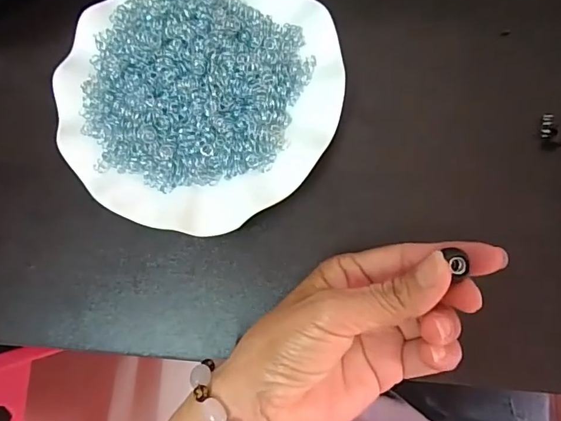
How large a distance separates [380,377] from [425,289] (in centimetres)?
6.3

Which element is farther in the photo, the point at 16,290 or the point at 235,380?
the point at 16,290

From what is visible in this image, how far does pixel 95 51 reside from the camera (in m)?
0.30

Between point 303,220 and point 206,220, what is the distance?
6.1 centimetres

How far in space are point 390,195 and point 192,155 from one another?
0.13 m

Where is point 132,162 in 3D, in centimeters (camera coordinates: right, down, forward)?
(-9.5, -3.1, 28.2)

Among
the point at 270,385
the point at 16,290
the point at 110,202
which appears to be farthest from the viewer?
the point at 16,290

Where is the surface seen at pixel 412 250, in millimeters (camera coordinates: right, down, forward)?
(66, 20, 231)

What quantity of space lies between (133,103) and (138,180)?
0.05 m

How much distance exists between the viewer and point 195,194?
283mm

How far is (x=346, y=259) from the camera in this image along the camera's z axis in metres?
0.25

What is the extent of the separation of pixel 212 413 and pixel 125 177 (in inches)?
6.00

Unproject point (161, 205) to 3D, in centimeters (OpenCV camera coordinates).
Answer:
(-7.6, -0.3, 28.0)

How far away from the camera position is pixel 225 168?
0.921 ft

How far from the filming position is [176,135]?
280mm

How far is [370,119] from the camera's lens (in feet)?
0.97

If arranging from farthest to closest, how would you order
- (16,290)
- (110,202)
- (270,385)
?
(16,290) → (110,202) → (270,385)

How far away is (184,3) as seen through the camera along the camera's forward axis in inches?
11.24

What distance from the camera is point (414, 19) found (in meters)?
0.31

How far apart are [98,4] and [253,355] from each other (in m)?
0.25

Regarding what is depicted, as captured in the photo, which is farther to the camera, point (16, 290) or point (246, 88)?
point (16, 290)

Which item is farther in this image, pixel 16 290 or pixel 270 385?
pixel 16 290

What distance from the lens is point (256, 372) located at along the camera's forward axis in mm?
215
